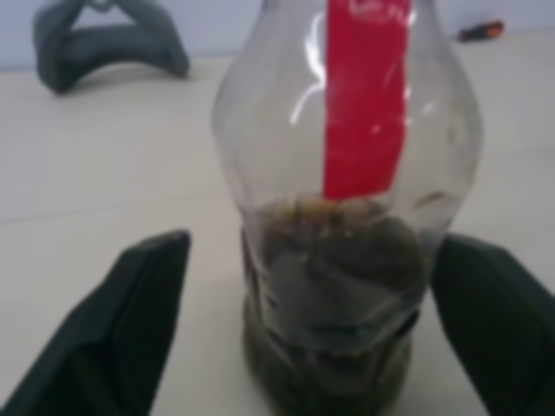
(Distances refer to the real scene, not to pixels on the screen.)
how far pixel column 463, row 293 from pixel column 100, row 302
7.6 cm
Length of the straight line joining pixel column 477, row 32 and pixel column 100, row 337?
64.2 cm
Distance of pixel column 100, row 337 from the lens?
5.7 cm
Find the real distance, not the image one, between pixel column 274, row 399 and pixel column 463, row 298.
5.6 cm
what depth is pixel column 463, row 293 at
7.7 cm
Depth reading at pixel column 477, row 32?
51.8 cm
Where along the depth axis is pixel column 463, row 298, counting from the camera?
7.7 cm
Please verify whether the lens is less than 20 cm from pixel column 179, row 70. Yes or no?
No
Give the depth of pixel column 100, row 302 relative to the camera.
6.2 cm
